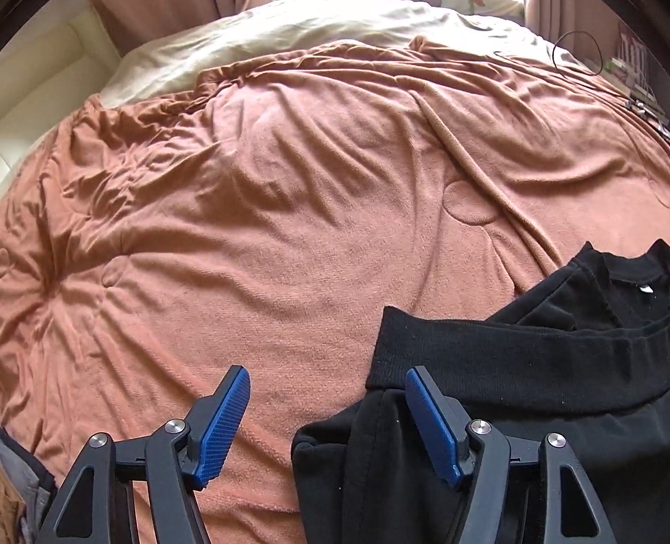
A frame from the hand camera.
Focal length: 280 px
The scene depth at the surface at column 251, row 84 is 41.5 centimeters.
The surface at column 557, row 309 lies at roughly 14.6 centimeters from the camera.
The z-distance from the camera to the surface at column 518, row 236 is 19.5 centimeters.
